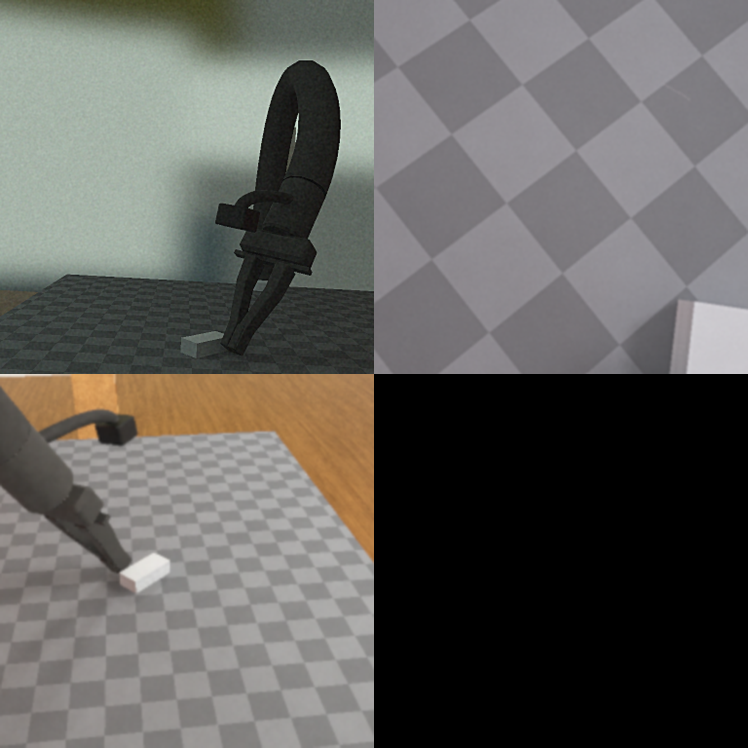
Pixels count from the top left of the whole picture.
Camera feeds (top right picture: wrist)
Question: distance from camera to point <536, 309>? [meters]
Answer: 0.140 m

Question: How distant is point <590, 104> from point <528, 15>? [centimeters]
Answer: 4.2 cm

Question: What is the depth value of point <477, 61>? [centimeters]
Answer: 16.0 cm

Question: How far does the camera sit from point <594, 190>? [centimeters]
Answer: 15.0 cm

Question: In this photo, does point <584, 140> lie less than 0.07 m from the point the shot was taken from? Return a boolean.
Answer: false

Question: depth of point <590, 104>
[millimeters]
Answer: 158 mm

